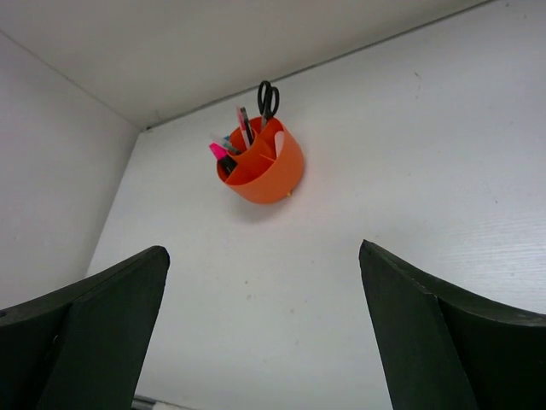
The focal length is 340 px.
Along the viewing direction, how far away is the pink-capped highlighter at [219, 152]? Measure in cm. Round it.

Estimated at 61 centimetres.

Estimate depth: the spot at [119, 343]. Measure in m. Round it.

0.10 metres or so.

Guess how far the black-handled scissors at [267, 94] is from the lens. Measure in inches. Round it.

The camera is 23 inches from the black-handled scissors at [267, 94].

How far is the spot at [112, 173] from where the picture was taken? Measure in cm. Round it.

101 centimetres or so.

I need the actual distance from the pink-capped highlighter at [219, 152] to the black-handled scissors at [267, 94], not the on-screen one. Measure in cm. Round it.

I'd say 13 centimetres.

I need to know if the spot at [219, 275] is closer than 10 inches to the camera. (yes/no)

no

